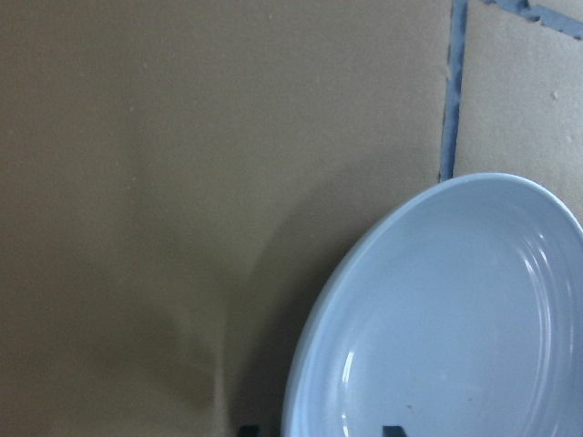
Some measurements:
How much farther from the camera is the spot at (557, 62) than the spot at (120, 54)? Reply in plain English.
Measured from the camera, the spot at (557, 62) sits behind the spot at (120, 54) by 96 mm.

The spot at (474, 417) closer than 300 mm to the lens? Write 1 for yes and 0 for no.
1

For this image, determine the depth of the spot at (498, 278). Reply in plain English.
The spot at (498, 278) sits 220 mm from the camera.

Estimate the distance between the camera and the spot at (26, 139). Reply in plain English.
The spot at (26, 139) sits 131 mm from the camera.

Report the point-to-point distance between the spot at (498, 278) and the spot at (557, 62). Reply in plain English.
As the crow flies, the spot at (498, 278) to the spot at (557, 62) is 127 mm.

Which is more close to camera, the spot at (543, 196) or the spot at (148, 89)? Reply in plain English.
The nearer to the camera, of the spot at (543, 196) and the spot at (148, 89), is the spot at (148, 89).

